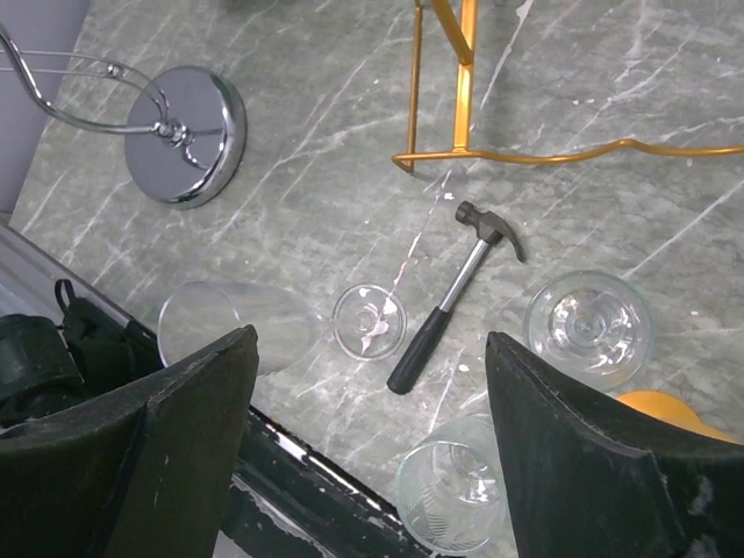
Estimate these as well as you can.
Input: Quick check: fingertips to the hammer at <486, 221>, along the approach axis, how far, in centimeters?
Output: about 20.5 centimeters
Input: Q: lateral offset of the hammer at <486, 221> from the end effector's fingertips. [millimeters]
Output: right: 82 millimeters
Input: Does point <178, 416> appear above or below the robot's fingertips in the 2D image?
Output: below
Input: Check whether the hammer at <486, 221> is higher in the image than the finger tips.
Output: yes
